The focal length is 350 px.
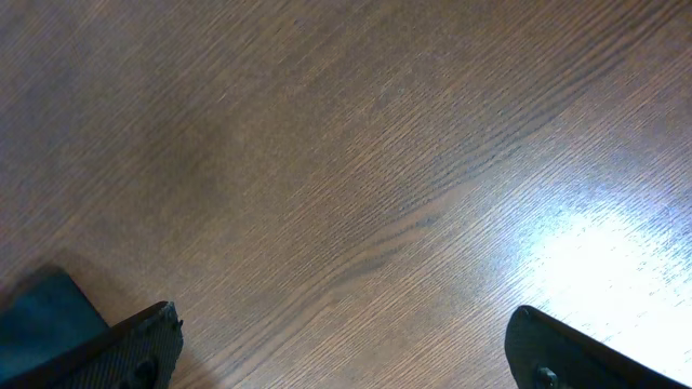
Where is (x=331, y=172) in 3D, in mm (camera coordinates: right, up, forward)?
(-8, 15, 258)

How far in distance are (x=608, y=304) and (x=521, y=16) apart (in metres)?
0.217

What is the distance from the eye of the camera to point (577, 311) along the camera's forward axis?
257mm

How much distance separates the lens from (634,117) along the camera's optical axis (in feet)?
0.804

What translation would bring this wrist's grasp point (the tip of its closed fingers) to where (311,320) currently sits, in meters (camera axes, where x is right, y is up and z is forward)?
(-0.023, -0.062, 0.171)

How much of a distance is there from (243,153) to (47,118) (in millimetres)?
155

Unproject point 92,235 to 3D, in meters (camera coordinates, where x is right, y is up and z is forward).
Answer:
(-0.194, -0.032, 0.270)

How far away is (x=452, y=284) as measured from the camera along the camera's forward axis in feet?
0.852

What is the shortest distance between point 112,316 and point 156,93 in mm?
177

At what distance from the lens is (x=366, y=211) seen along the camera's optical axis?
0.258m

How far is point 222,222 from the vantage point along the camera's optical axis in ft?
0.866

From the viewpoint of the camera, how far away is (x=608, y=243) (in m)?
0.253

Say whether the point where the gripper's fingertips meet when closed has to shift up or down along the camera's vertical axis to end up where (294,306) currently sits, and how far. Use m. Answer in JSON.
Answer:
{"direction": "down", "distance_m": 0.051}

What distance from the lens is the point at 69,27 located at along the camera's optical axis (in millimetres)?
259

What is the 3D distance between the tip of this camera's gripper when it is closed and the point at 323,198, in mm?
168

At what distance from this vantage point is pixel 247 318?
26.8 centimetres

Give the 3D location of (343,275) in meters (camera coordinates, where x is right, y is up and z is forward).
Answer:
(0.000, -0.061, 0.263)

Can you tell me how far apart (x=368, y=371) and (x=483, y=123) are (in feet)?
0.668

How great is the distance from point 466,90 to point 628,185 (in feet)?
0.443

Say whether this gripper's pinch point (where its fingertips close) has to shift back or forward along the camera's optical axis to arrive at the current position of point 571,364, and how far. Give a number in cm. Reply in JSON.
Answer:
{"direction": "back", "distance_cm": 2.5}

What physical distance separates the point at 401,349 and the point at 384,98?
0.187 meters

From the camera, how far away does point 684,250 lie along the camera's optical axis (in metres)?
0.250
